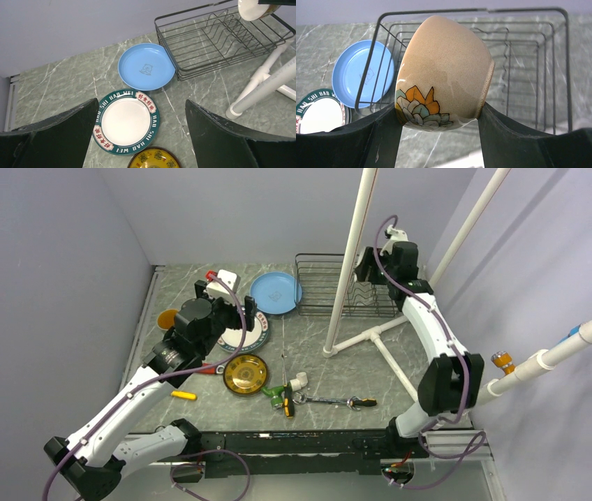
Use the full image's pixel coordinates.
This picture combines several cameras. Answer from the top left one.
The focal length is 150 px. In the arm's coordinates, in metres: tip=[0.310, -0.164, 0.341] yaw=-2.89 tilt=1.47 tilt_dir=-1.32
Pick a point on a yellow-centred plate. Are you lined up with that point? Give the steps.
Yellow-centred plate: at (153, 161)
Going straight down, the gripper lands at: (149, 154)
Error right in the image ≈ 0.012 m
Error up in the image ≈ -0.015 m
Image right, in the arm's axes = (cos(yaw), sin(yaw)) = (cos(-2.89), sin(-2.89)) = (-0.969, -0.249)
Image up, in the arm's axes = (-sin(yaw), cos(yaw)) = (0.249, -0.969)
Move = error right × image right + error up × image up = 0.012 × (-0.969, -0.249) + (-0.015) × (0.249, -0.969) = (-0.015, 0.012) m
Goal = tip + move = (0.310, -0.164) + (-0.015, 0.012) = (0.295, -0.152) m
Length of the move = √((-0.015)² + 0.012²) = 0.019 m
Lined up (within 0.02 m)? 0.019 < 0.02, so yes
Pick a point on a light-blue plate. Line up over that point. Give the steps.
Light-blue plate: at (146, 66)
Going straight down, the gripper lands at: (149, 154)
Error right in the image ≈ -0.010 m
Error up in the image ≈ 0.286 m
Image right, in the arm's axes = (cos(yaw), sin(yaw)) = (cos(-2.89), sin(-2.89)) = (-0.969, -0.249)
Image up, in the arm's axes = (-sin(yaw), cos(yaw)) = (0.249, -0.969)
Move = error right × image right + error up × image up = -0.010 × (-0.969, -0.249) + 0.286 × (0.249, -0.969) = (0.081, -0.275) m
Goal = tip + move = (0.310, -0.164) + (0.081, -0.275) = (0.391, -0.439) m
Length of the move = √(0.081² + (-0.275)²) = 0.287 m
Lined up already (within 0.02 m)? 0.287 ≥ 0.02, so no
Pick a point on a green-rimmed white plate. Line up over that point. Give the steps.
Green-rimmed white plate: at (126, 120)
Going straight down, the gripper lands at: (149, 154)
Error right in the image ≈ -0.071 m
Error up in the image ≈ 0.092 m
Image right, in the arm's axes = (cos(yaw), sin(yaw)) = (cos(-2.89), sin(-2.89)) = (-0.969, -0.249)
Image up, in the arm's axes = (-sin(yaw), cos(yaw)) = (0.249, -0.969)
Move = error right × image right + error up × image up = -0.071 × (-0.969, -0.249) + 0.092 × (0.249, -0.969) = (0.092, -0.071) m
Goal = tip + move = (0.310, -0.164) + (0.092, -0.071) = (0.402, -0.235) m
Length of the move = √(0.092² + (-0.071)²) = 0.116 m
Lined up already (within 0.02 m)? 0.116 ≥ 0.02, so no
